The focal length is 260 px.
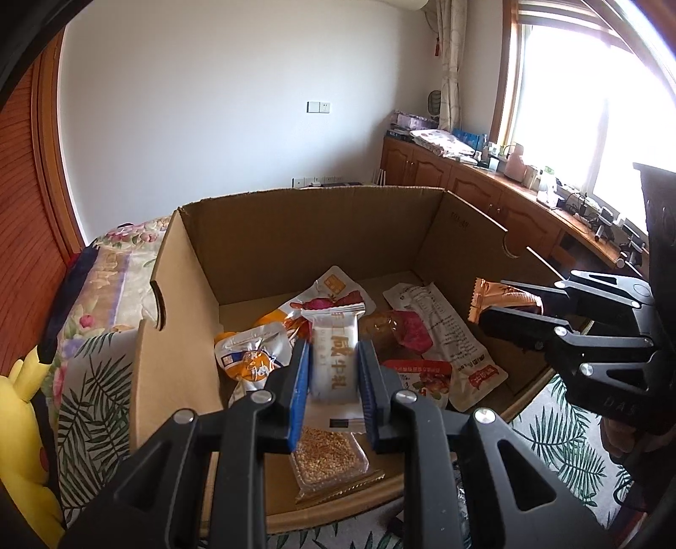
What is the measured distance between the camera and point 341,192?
0.248m

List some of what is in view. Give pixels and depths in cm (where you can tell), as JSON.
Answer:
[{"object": "open brown cardboard box", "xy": [295, 236], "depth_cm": 25.9}, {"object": "leaf-print bed cover", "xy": [562, 443]}, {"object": "orange-and-white pouch", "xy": [249, 359], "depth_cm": 19.2}, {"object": "long white printed sachet", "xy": [447, 333], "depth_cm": 24.9}]

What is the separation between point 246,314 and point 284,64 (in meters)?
1.796

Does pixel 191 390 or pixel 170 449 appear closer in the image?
pixel 170 449

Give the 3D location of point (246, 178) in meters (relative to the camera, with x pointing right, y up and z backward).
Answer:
(-0.654, 0.744, -1.702)

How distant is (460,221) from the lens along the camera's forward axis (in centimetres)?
27.6

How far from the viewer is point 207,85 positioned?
1.149 m

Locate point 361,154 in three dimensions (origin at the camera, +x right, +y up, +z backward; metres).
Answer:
(0.203, 1.029, -1.945)

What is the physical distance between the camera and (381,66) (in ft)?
4.847

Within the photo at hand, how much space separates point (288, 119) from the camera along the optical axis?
1545 mm

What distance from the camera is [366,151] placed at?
1945mm

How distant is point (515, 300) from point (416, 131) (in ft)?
5.955

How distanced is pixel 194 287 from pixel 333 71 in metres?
1.927

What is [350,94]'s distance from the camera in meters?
1.573

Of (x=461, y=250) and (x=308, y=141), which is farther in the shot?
(x=308, y=141)

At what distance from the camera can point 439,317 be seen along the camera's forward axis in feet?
0.873

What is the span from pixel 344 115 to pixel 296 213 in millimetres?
1855

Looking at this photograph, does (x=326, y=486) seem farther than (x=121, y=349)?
No
